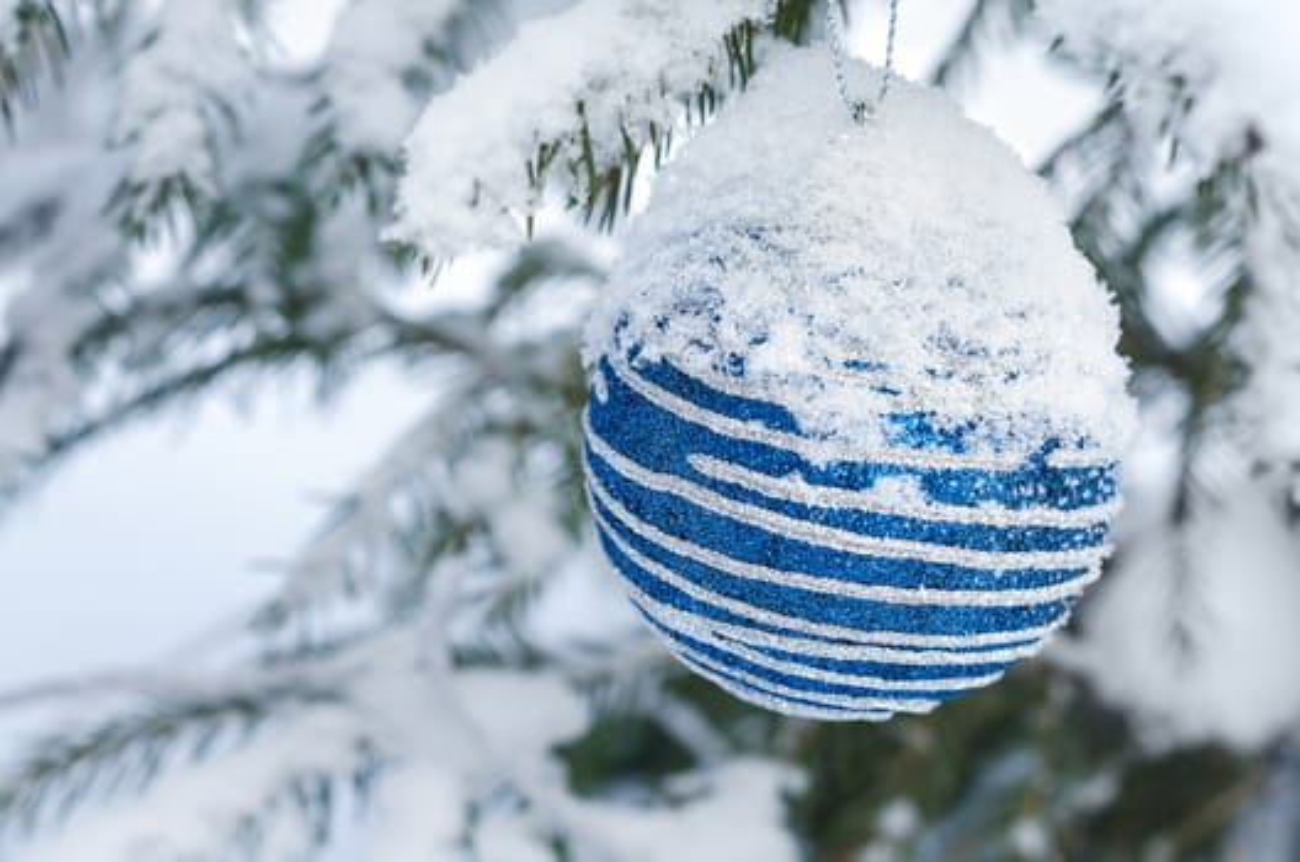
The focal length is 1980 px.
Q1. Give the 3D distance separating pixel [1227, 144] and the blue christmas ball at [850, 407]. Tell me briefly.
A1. Estimated: 0.074 m.

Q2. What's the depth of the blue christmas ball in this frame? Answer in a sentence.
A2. It's roughly 0.284 m from the lens.

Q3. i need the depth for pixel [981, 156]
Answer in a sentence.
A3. It's about 0.301 m away.

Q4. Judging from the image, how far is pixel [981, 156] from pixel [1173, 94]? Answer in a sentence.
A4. I'd say 0.032 m.

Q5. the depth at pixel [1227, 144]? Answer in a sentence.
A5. I'd estimate 0.302 m.

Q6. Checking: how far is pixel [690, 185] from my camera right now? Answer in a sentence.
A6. Its depth is about 0.309 m.

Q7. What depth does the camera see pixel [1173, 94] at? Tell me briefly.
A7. Around 0.304 m.

